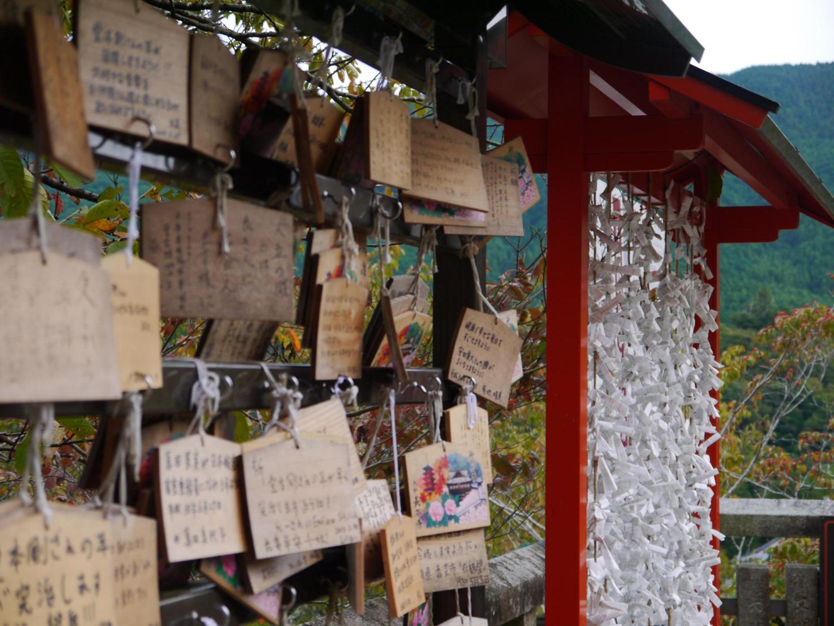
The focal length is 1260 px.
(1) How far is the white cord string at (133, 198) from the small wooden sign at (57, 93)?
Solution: About 3.0 inches
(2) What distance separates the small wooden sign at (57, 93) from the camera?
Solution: About 27.2 inches
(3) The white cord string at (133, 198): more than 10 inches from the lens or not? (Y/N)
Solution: Y
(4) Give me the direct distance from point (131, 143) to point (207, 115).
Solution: About 2.3 inches
